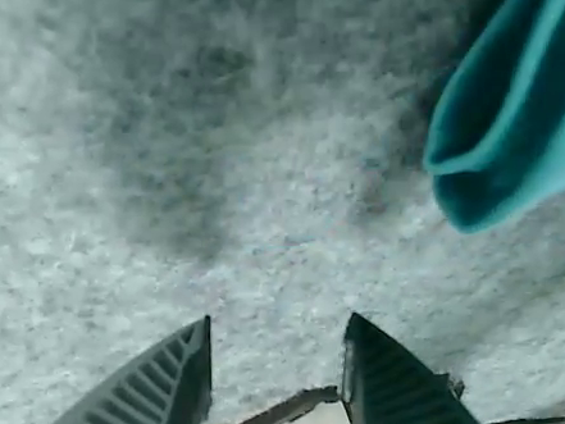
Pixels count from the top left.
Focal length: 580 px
Which is closer to the camera if you compare point (135, 311) and point (432, 156)? Point (432, 156) is in front.
how far point (26, 212) from point (465, 122) 8 centimeters
What depth does the camera see point (24, 286) at? Close to 12 centimeters.
